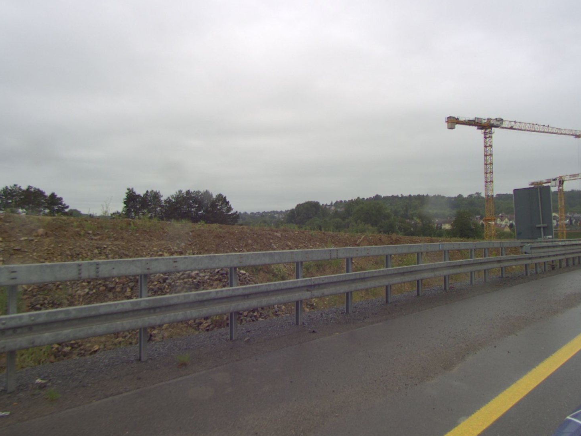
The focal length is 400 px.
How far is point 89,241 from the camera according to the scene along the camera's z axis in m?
10.6

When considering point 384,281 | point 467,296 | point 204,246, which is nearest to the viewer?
point 384,281

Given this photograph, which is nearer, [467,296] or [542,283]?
[467,296]

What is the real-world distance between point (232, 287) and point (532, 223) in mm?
13057

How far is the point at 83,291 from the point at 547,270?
1474 centimetres

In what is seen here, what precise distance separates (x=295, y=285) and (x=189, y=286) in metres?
5.73

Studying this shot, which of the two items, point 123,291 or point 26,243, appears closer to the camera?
point 123,291

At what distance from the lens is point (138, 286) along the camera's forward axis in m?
8.43

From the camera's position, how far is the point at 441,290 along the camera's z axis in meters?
9.62

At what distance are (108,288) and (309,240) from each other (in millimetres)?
10545

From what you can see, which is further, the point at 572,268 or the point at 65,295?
the point at 572,268

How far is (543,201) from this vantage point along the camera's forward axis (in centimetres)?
1608

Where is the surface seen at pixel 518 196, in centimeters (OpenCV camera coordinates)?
(913, -83, 1670)

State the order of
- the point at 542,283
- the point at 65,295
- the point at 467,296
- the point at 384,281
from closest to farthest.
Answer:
the point at 384,281 → the point at 65,295 → the point at 467,296 → the point at 542,283

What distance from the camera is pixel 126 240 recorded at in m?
11.3

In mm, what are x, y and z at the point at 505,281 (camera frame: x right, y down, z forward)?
(5974, 1717, 11527)

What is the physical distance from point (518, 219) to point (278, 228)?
9716 mm

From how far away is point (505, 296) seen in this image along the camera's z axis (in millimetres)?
8829

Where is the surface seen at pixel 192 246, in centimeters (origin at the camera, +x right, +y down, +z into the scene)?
(-319, 90, 1268)

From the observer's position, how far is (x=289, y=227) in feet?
60.1

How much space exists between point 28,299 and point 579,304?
1111 cm

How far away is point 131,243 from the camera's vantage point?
11.3m

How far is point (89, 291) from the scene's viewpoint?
26.6ft
